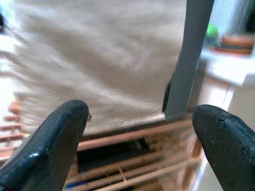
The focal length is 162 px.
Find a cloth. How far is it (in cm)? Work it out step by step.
Pixel: (100, 59)
Endpoints: (12, 67), (175, 67)
Span in pixels = 175 - 12 = 163 px
Actual span ≈ 32.3 cm
Depth = focal length * actual span / span in pixels = 162 * 32.3 / 163 = 32.1 cm
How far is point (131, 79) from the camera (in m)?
0.350
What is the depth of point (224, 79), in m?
0.475
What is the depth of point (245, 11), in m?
0.882
